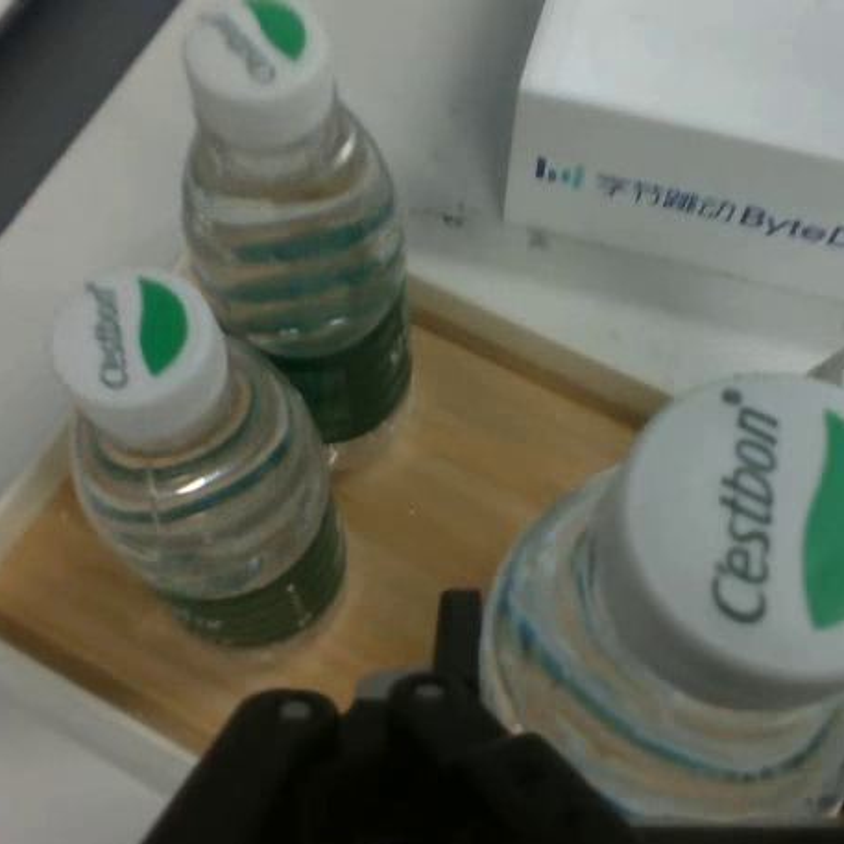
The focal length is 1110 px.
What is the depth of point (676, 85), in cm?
47.3
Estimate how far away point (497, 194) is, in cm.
44.9
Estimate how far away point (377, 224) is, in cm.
28.2
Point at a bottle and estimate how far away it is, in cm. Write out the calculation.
Pixel: (202, 481)
Opposite edges: (105, 542), (279, 377)
Size in the image = √((279 - 105)² + (542 - 377)²) = 240 px
Real size ≈ 5.8 cm
Distance = focal length · real size / size in the image = 1110 · 5.8 / 240 = 26.8 cm
